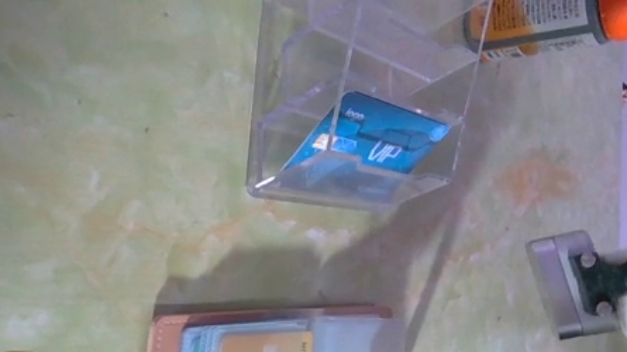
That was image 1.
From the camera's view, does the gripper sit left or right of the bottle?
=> left
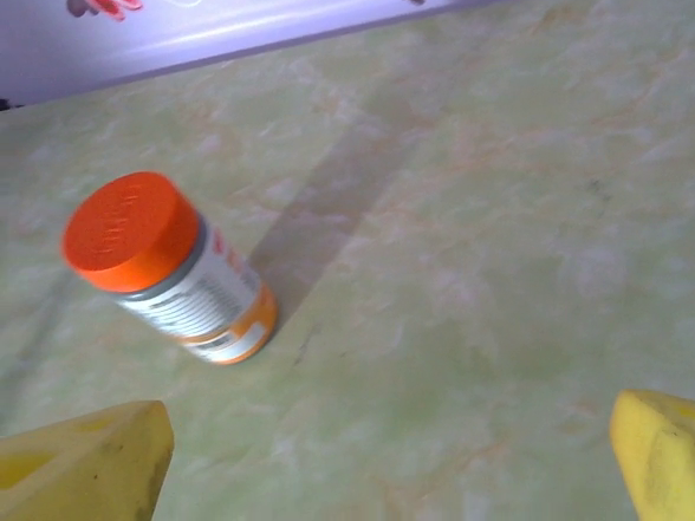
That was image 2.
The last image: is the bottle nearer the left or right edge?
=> left
